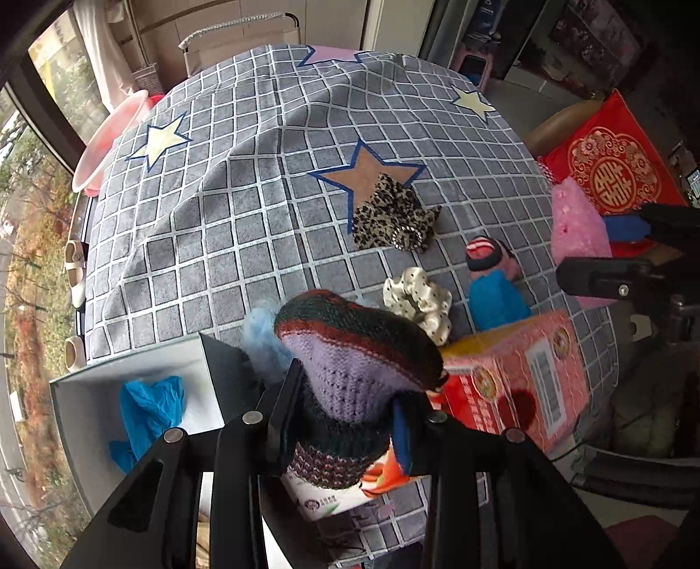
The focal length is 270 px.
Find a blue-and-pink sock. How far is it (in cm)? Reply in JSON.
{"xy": [495, 285], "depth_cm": 22.8}
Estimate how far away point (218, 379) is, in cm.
16.7
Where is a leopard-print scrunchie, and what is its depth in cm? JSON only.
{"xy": [394, 215], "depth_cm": 28.4}
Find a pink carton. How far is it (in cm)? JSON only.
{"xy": [525, 372], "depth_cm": 12.1}
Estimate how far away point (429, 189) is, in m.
0.324
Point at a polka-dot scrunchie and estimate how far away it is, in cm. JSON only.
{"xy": [418, 298], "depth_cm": 23.4}
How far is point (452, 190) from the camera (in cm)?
32.8
